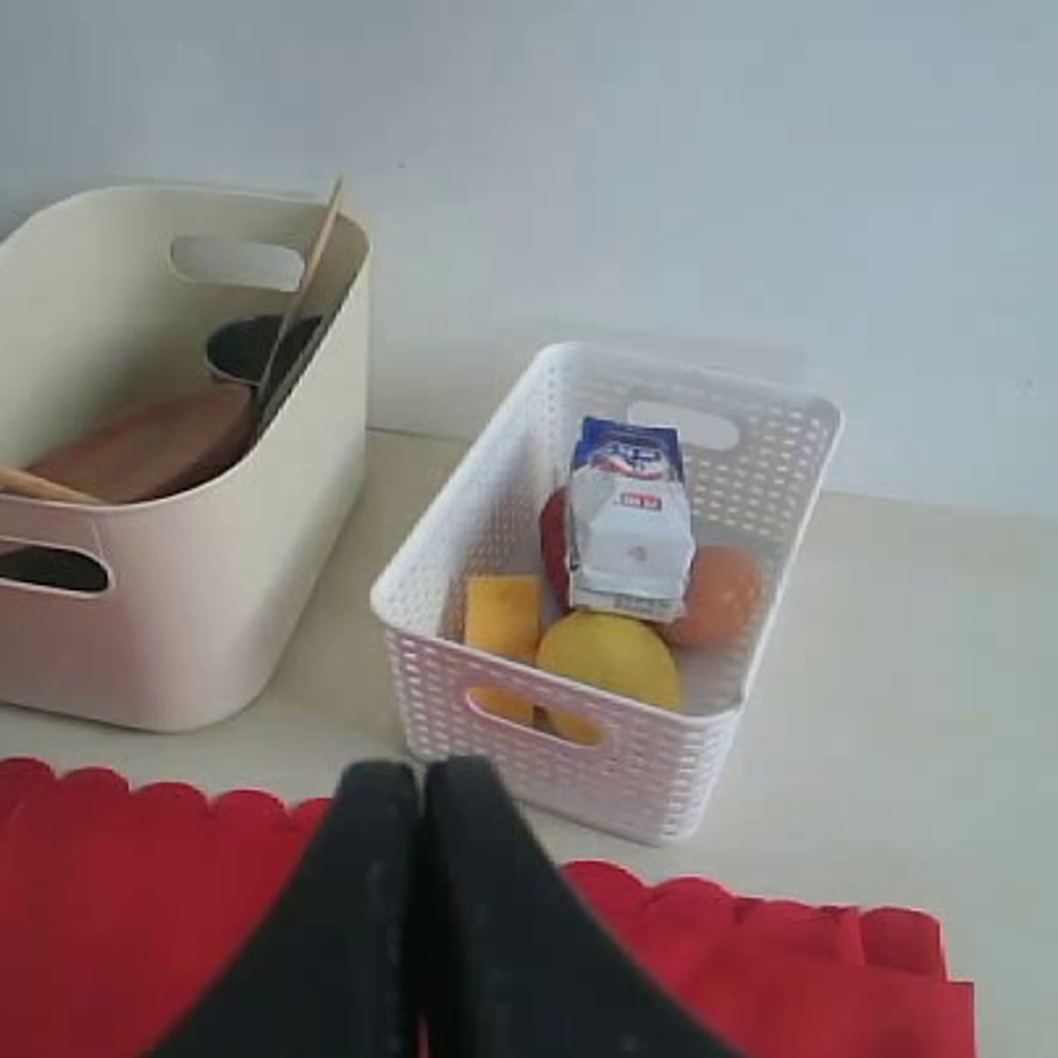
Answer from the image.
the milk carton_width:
4.8 cm.
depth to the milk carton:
53.3 cm.
